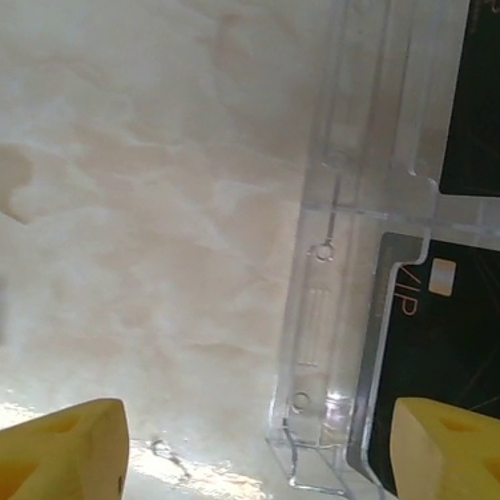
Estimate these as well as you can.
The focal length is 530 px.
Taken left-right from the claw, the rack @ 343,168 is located 3.4 cm right.
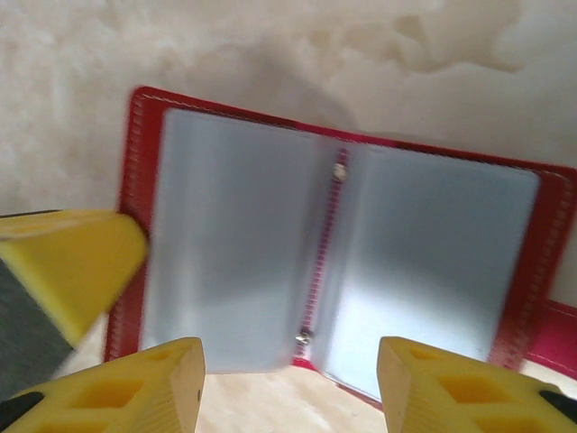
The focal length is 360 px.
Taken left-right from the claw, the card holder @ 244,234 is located 1.6 cm left.
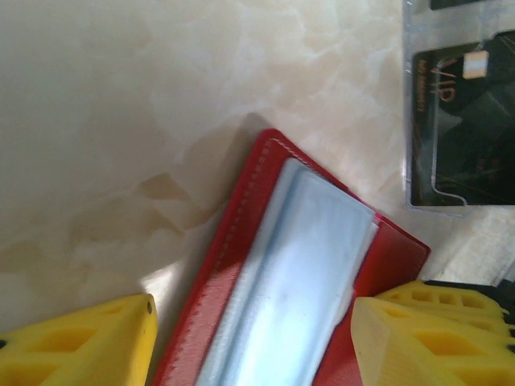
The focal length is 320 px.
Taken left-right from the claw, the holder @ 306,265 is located 2.0 cm right.
